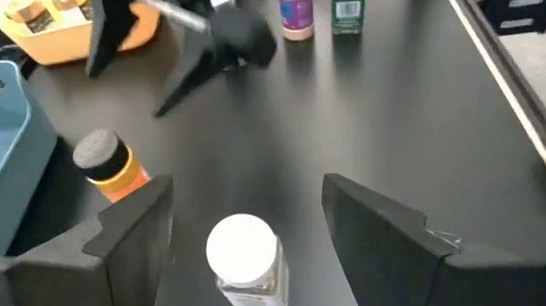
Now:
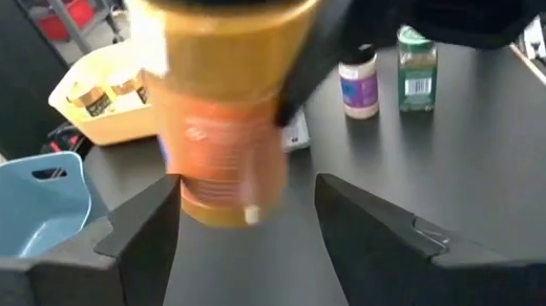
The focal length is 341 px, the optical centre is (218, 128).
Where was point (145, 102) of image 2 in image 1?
[88, 18]
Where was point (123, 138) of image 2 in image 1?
[67, 58]
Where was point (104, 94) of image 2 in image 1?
[45, 10]
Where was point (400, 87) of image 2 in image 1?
[333, 8]
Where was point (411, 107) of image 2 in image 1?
[341, 30]
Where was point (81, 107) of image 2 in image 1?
[20, 22]
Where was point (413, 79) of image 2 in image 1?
[343, 1]
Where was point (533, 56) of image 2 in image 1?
out of view
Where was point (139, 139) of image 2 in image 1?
[84, 59]
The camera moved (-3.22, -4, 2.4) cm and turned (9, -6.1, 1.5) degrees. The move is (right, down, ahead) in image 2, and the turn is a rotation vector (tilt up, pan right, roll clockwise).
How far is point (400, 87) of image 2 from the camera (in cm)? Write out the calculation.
Same point in image 1: (333, 8)
Lens distortion: small
With the camera's turn undone = (333, 8) rotated by (-9, 6.1, -1.5) degrees = (367, 59)
Disparity in x = 367 − 400 = -33 px
Pixels from centre = 367 − 218 = 149 px
Depth = (focal length × move right − pixels from centre × move ahead) ÷ disparity = (341 × (-3.22) − 149 × 2.4) ÷ (-33) = (-1098.02 − 357.6) ÷ (-33) = -1455.62 ÷ (-33) = 44.1 cm
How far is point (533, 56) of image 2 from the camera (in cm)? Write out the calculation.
Same point in image 1: out of view, so can't triangulate
Depth by eye ≈ 45.8 cm
